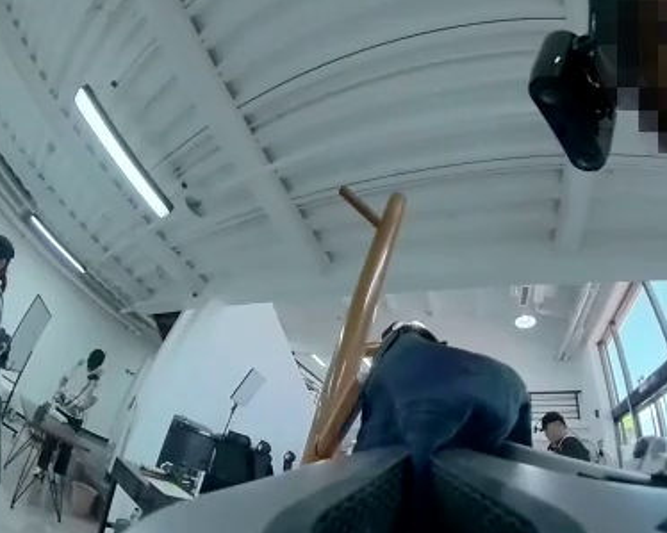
> Estimate, in the real 3D scene, the distance from the surface at (330, 394) to the surface at (607, 300).
[A] 6.11 m
[B] 1.99 m
[C] 3.48 m
[D] 1.13 m
[A]
> What's the distance from my viewpoint to the surface at (436, 239)?
[A] 1.96 m
[B] 0.67 m
[C] 1.14 m
[A]
> What's the spatial distance between the surface at (391, 98) and the surface at (436, 239)?
[A] 2.01 m
[B] 1.03 m
[C] 3.92 m
[B]
> Check whether the surface at (607, 300) lies at a greater depth than the surface at (330, 394).
[A] No
[B] Yes
[B]
